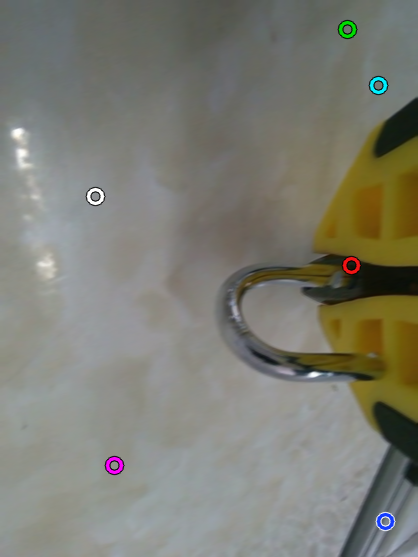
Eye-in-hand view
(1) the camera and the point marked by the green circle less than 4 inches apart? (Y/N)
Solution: Y.
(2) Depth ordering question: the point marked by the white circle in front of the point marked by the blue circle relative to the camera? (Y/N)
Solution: Y.
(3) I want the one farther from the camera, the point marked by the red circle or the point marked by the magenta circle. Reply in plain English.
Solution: Between the point marked by the red circle and the point marked by the magenta circle, the more distant from the lens is the point marked by the magenta circle.
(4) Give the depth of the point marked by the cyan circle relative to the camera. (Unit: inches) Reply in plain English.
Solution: In camera coordinates, the point marked by the cyan circle has a depth of 3.4 inches.
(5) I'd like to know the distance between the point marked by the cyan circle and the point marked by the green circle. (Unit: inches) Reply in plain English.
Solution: The distance separating the point marked by the cyan circle and the point marked by the green circle is roughly 0.7 inches.
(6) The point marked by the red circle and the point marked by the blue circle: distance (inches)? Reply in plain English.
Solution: Measured point to point, the point marked by the red circle and the point marked by the blue circle are 14.7 inches apart.
